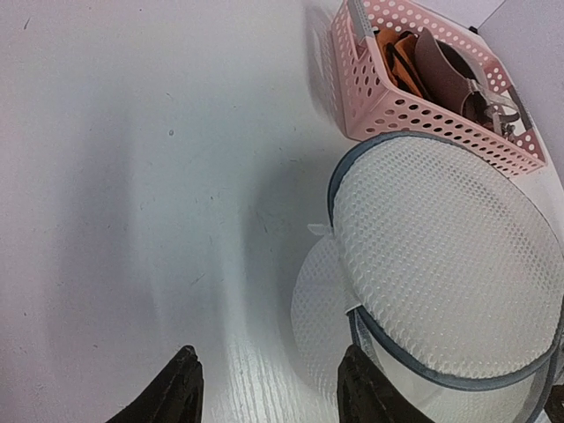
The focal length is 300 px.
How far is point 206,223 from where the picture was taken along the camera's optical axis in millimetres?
212

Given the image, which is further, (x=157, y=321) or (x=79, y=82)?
(x=79, y=82)

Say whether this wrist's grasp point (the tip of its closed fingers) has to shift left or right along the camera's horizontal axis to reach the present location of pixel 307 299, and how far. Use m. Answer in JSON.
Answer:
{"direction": "right", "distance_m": 0.025}

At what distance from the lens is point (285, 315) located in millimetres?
204

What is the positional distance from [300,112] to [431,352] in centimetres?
23.5

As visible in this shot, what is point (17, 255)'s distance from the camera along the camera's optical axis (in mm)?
159

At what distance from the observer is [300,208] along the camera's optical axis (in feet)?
0.78

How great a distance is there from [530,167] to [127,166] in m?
0.45

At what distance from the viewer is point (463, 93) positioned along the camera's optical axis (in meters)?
0.24

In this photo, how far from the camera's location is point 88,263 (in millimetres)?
176

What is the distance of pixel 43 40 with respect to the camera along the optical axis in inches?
8.79

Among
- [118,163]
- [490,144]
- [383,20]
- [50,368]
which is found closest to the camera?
[50,368]

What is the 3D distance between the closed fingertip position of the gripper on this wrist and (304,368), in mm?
120

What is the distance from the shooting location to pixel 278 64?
292 mm

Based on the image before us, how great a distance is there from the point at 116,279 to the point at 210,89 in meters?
0.18

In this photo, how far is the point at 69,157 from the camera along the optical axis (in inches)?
7.71

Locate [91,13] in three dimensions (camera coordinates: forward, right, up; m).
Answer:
(0.253, -0.212, 0.223)

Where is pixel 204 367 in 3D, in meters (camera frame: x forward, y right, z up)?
(0.176, -0.046, -0.105)

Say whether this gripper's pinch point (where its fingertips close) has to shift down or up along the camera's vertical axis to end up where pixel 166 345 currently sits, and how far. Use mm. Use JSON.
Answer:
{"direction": "down", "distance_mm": 38}

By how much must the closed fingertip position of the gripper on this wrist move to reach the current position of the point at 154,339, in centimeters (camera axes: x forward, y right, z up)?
(8.0, -7.7, -3.4)

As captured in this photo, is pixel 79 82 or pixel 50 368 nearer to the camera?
pixel 50 368

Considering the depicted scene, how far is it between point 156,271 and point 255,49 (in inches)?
9.52

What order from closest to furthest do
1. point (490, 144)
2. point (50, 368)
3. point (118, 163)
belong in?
point (50, 368), point (118, 163), point (490, 144)

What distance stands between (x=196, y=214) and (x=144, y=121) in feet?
0.30

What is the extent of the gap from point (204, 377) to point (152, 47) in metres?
0.29

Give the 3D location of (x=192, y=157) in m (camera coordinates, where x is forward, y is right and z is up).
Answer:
(0.227, -0.064, 0.038)

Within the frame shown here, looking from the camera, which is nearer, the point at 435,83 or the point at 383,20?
the point at 435,83
